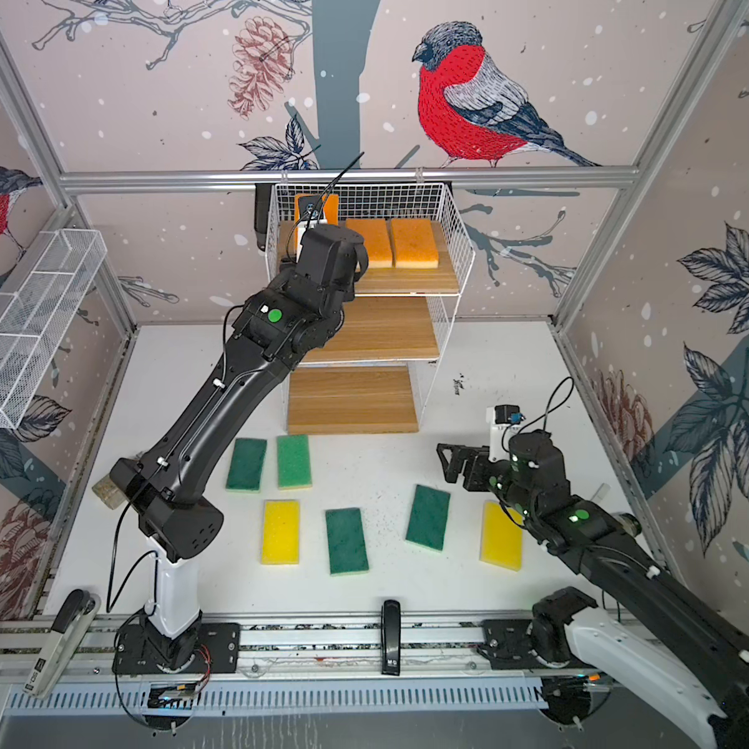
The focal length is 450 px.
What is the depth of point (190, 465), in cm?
45.8
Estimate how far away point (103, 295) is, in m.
1.162
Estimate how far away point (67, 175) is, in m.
0.942
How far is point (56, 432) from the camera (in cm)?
96.1
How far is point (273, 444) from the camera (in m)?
0.995
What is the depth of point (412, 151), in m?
0.944
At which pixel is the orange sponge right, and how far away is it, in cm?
(414, 245), 74.5 cm
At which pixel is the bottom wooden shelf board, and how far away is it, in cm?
(322, 401), 105.9 cm
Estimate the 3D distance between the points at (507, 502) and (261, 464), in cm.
49.0
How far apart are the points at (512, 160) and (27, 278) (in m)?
0.976
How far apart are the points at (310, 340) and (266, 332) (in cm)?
4.9
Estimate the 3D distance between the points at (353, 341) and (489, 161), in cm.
49.2
